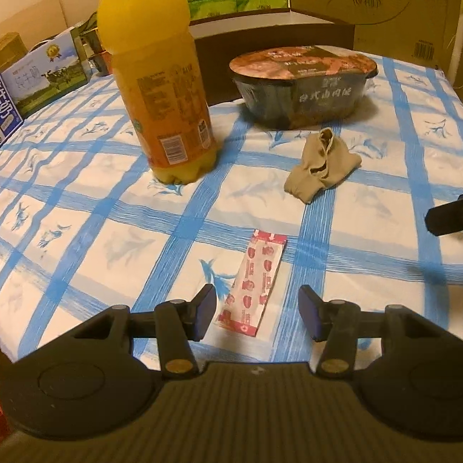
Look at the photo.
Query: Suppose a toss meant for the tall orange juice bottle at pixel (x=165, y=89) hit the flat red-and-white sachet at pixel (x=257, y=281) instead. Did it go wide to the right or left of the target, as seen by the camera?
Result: right
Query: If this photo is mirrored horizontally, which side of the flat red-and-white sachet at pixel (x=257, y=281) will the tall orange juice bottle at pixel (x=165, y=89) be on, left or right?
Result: right
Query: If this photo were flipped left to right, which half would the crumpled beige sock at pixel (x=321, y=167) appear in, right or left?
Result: left
